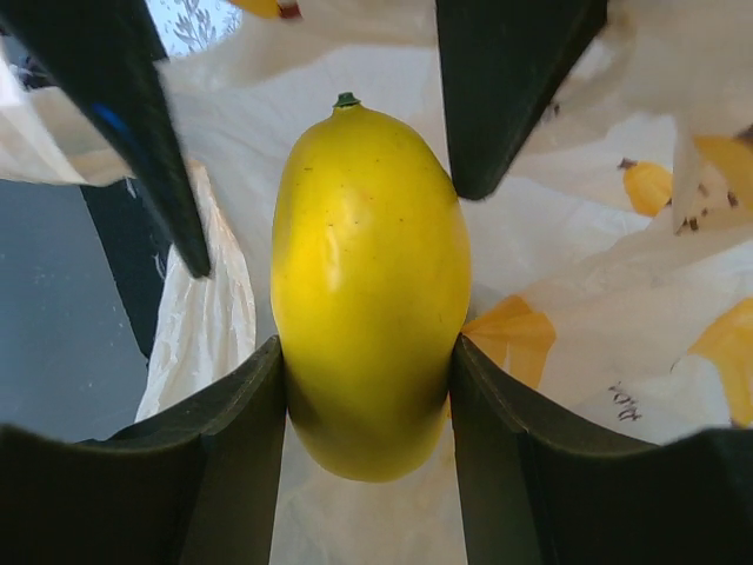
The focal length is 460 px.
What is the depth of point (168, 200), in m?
0.082
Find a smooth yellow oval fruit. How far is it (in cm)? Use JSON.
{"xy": [371, 271], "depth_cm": 11.0}
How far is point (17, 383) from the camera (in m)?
0.460
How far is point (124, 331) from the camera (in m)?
0.402
